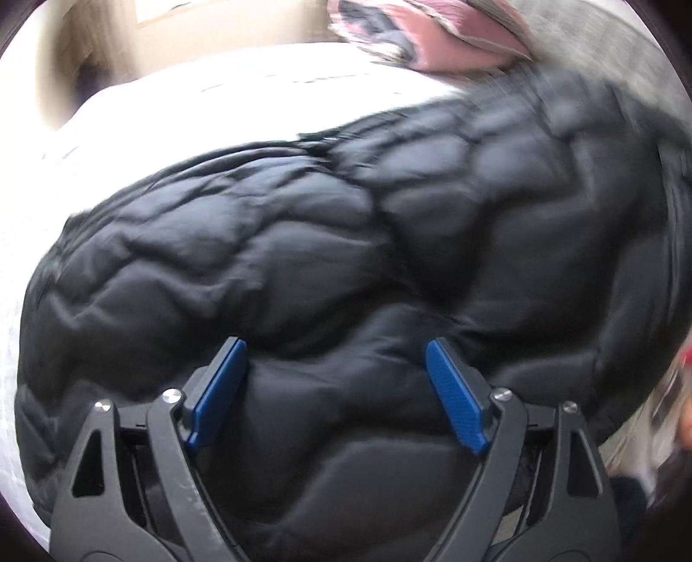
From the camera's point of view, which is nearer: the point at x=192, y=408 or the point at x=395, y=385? the point at x=192, y=408
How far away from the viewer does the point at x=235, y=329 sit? approximately 11.7 centimetres
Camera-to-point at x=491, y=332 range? approximately 10.6 centimetres
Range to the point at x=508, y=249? approximately 11.0 centimetres
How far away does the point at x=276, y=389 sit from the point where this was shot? approximately 9.8 centimetres
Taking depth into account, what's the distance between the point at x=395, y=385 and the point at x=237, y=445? approximately 6.8 centimetres
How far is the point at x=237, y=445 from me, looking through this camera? approximately 8.4 centimetres
